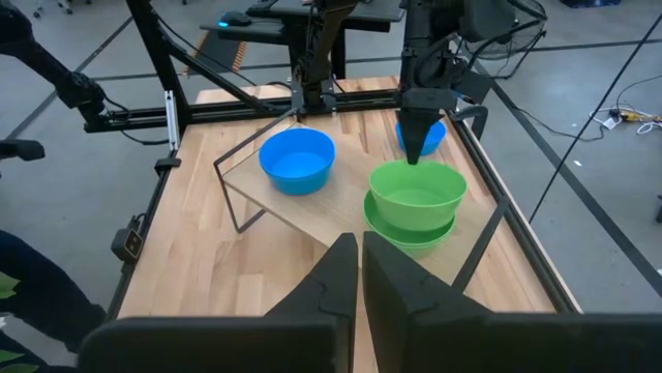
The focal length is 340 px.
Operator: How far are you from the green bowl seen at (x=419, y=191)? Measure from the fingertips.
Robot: 38.4 cm.
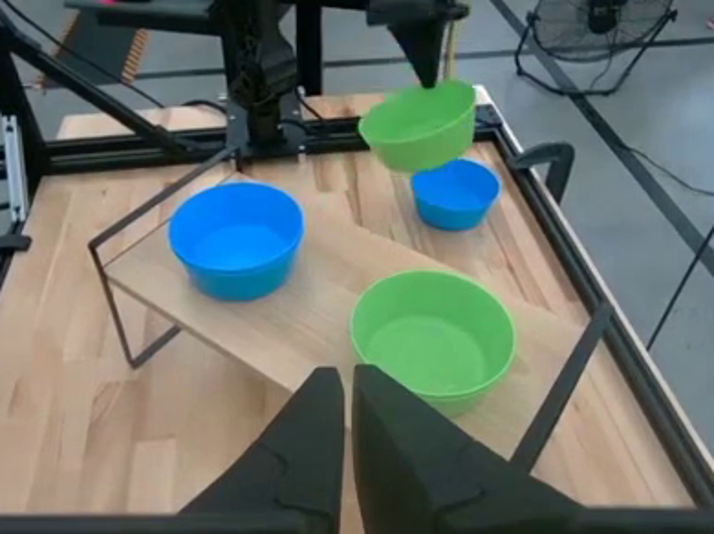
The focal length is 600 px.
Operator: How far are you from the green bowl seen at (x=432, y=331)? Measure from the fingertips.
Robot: 38.0 cm.
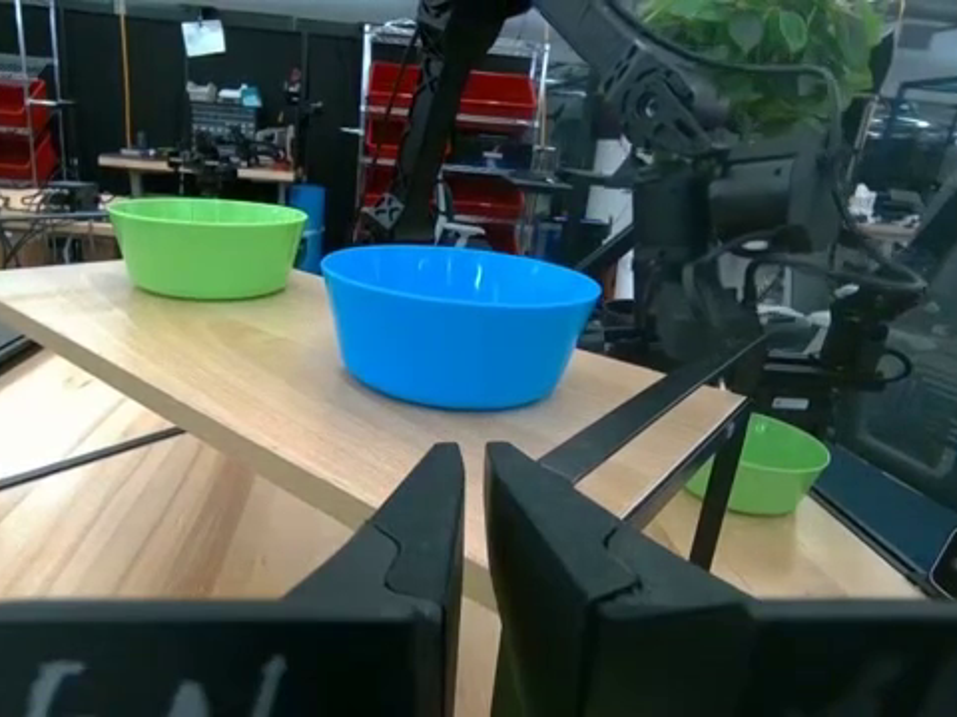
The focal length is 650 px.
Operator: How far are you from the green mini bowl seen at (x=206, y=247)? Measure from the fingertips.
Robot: 29.6 cm.
